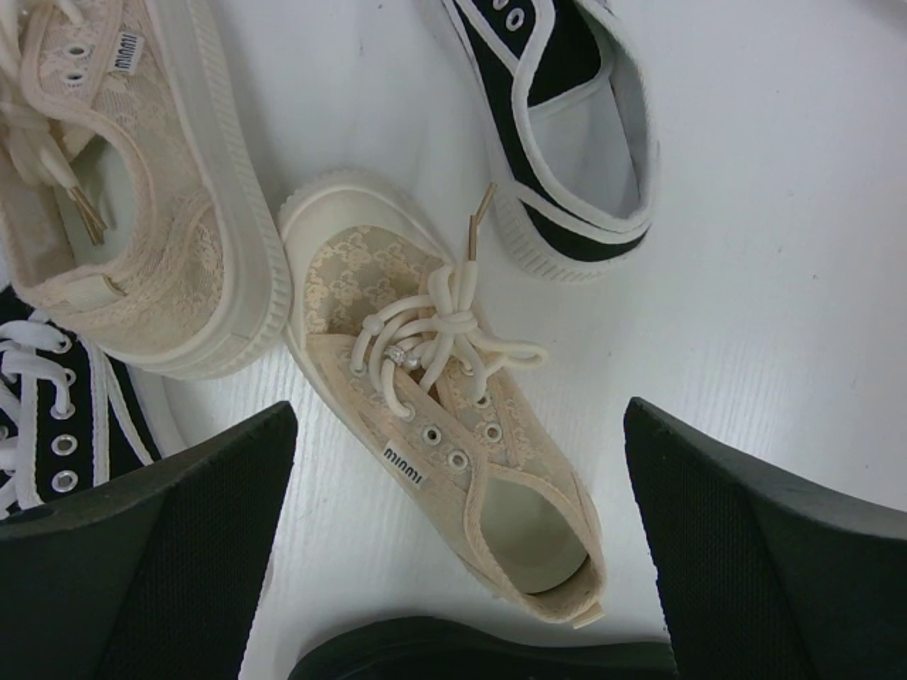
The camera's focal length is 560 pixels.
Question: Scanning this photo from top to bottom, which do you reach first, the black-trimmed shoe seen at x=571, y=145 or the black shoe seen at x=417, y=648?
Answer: The black-trimmed shoe.

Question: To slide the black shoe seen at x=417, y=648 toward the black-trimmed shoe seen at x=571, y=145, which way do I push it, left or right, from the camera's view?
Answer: Right.

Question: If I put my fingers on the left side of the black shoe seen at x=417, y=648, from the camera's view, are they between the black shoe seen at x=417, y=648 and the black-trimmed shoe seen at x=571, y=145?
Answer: No.

